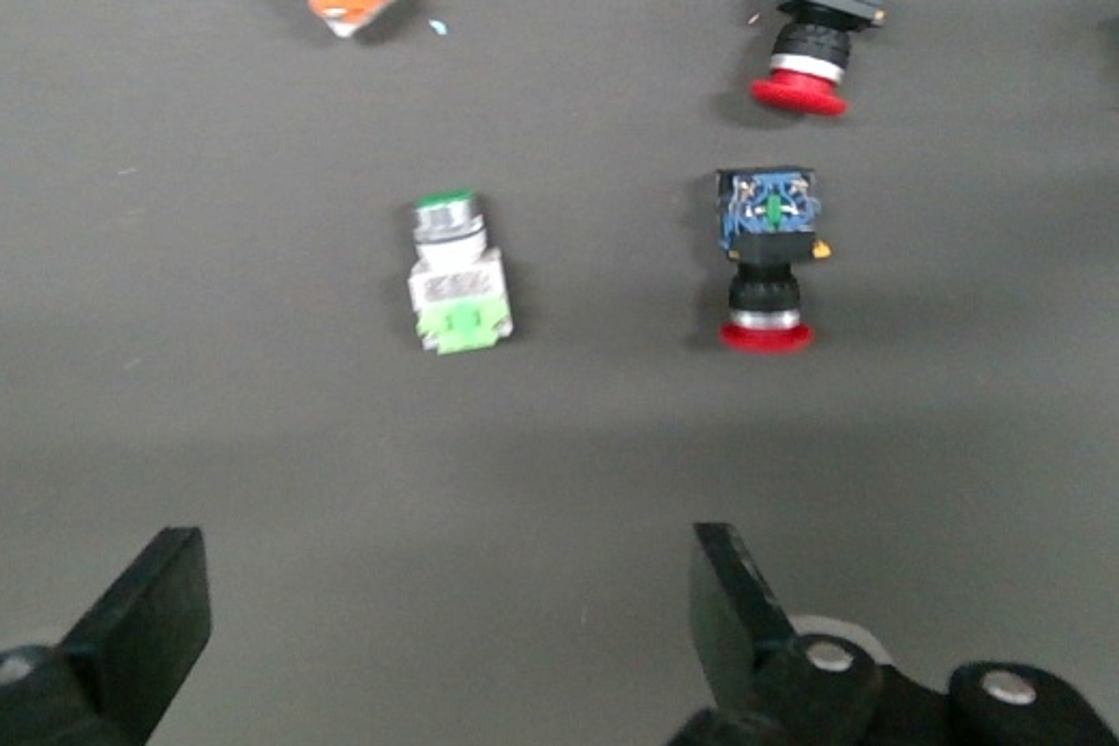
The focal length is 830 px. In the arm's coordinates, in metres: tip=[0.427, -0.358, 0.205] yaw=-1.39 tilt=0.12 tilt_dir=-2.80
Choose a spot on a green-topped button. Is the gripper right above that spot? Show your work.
Green-topped button: at (457, 273)
Going straight down, the gripper lands at: (469, 328)
Offset right in the picture ≈ -0.005 m
Offset up in the picture ≈ 0.023 m
Picture right, in the arm's axes = (cos(yaw), sin(yaw)) = (cos(-1.39), sin(-1.39)) = (0.180, -0.984)
Picture up, in the arm's axes = (-sin(yaw), cos(yaw)) = (0.984, 0.180)
Move = offset right × picture right + offset up × picture up = -0.005 × (0.180, -0.984) + 0.023 × (0.984, 0.180) = (0.022, 0.009) m
Target = tip + move = (0.427, -0.358) + (0.022, 0.009) = (0.449, -0.349) m
Length of the move = √(0.022² + 0.009²) = 0.024 m
Lined up (within 0.02 m)? 0.024 ≥ 0.02, so no
